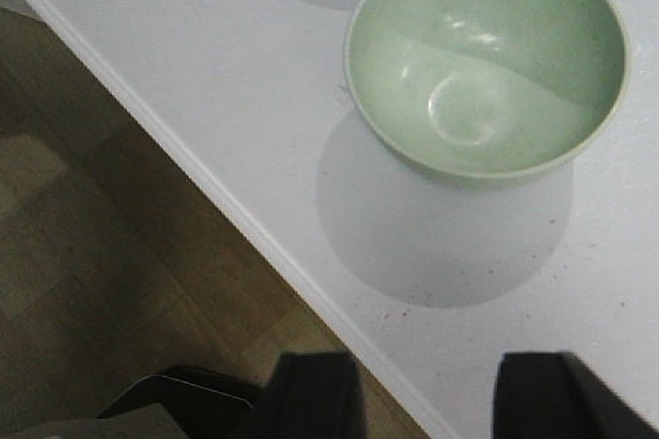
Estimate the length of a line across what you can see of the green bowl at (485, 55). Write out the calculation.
Real span: about 12.6 cm
Opposite edges: (346, 60), (626, 60)
Span in the image = 626 - 346 = 280 px
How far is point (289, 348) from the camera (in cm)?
112.6
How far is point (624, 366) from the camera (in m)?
0.309
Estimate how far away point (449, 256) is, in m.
0.333
